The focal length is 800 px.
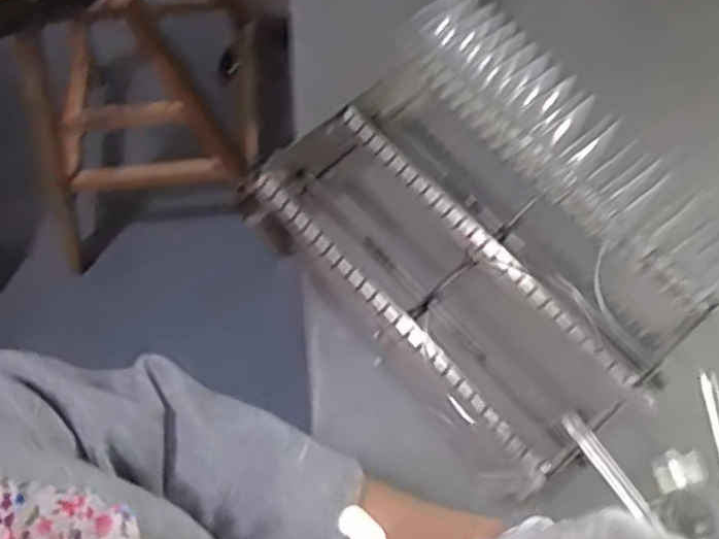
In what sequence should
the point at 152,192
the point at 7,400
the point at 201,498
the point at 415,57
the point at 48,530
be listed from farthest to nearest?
1. the point at 152,192
2. the point at 415,57
3. the point at 201,498
4. the point at 7,400
5. the point at 48,530

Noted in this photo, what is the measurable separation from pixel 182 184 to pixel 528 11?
2.660 ft

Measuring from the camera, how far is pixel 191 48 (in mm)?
1561

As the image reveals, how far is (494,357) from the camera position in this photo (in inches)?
23.83

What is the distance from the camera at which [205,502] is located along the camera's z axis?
350mm

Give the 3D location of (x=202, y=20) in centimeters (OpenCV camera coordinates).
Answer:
(-29.6, -47.0, 149.2)

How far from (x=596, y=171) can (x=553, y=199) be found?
0.130 ft

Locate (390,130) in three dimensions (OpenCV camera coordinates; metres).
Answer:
(0.029, -0.129, 0.739)

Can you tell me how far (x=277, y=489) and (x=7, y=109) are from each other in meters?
1.088

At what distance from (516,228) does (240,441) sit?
0.346 metres

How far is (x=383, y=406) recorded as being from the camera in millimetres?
620

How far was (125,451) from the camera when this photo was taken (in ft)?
1.085

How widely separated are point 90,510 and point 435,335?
1.282 feet

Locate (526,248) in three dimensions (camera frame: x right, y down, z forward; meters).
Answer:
(0.134, -0.017, 0.644)

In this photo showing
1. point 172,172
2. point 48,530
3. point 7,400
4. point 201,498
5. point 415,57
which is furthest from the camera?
point 172,172

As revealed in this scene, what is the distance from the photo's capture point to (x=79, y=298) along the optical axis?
155.6cm

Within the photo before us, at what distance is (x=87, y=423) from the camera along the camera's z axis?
326 millimetres

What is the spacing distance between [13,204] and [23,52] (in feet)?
1.095

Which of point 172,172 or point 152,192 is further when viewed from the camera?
point 152,192

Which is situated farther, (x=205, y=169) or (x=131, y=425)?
(x=205, y=169)

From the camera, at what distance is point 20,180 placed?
1371 millimetres

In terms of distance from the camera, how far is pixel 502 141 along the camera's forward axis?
2.085 feet

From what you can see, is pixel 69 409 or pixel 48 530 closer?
pixel 48 530
